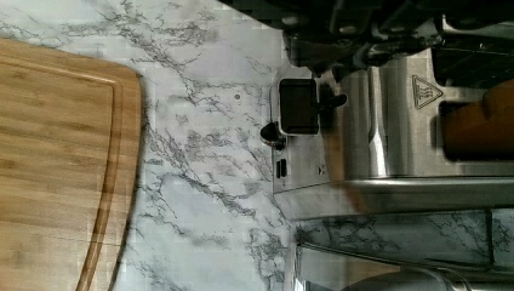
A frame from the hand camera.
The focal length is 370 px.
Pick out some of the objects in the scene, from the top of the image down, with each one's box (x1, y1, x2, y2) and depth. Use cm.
wooden cutting board: [0, 40, 141, 291], 34.3 cm
shiny metal appliance: [270, 50, 514, 219], 23.5 cm

